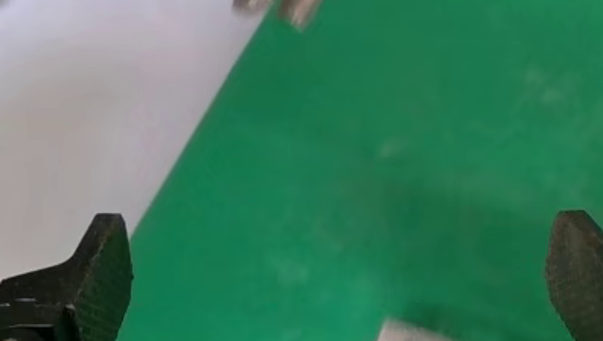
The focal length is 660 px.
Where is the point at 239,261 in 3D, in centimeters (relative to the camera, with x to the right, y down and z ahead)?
(-2.5, 3.6, 26.2)

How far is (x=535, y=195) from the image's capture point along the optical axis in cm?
26.7

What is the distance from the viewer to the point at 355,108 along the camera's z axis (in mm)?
302

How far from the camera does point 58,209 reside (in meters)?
0.383

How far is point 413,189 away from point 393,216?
15mm

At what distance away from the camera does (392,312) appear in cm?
24.3

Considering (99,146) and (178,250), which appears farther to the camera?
(99,146)

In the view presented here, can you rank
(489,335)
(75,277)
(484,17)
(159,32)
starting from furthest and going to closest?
(159,32), (484,17), (489,335), (75,277)

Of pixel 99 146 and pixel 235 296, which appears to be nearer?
pixel 235 296

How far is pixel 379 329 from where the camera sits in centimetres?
23.9

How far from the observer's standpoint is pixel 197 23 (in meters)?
0.468

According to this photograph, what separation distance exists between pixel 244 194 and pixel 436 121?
0.090m

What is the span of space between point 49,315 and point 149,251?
0.154m

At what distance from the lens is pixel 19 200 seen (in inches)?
15.32

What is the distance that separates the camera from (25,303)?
0.119 metres

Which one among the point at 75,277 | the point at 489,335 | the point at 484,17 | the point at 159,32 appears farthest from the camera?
the point at 159,32

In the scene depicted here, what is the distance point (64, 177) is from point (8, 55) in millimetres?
122

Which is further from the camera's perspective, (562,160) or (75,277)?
(562,160)

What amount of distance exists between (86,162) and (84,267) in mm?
287

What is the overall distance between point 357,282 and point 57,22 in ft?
1.100

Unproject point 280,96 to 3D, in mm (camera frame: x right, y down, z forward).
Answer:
(-10, -34, 310)

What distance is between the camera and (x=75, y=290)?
12.3 centimetres

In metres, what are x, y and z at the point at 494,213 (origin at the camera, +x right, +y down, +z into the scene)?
(0.076, 0.017, 0.264)
